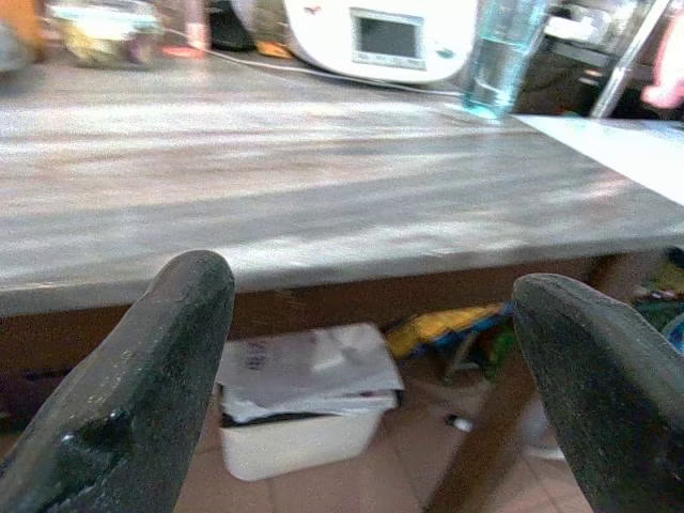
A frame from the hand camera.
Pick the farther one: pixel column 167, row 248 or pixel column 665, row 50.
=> Pixel column 665, row 50.
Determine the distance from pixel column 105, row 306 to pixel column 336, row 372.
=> 22.8 in.
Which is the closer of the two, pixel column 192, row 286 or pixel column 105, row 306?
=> Pixel column 192, row 286.
